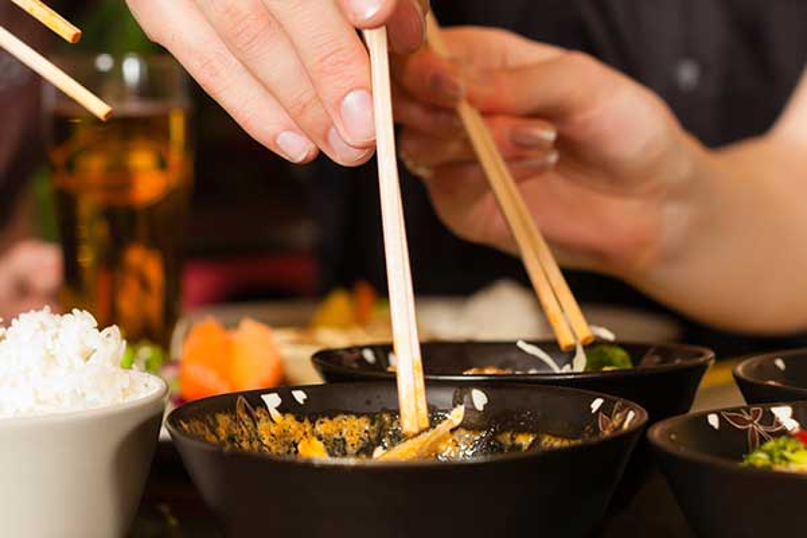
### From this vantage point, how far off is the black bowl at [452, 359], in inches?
approximately 24.7 in

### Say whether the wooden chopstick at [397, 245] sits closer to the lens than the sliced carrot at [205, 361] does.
yes

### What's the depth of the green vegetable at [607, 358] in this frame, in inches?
approximately 24.0 in

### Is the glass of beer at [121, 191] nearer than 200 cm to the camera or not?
yes

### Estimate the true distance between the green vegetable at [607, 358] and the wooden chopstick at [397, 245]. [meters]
approximately 0.121 m

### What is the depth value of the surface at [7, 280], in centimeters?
approximately 101.7 cm

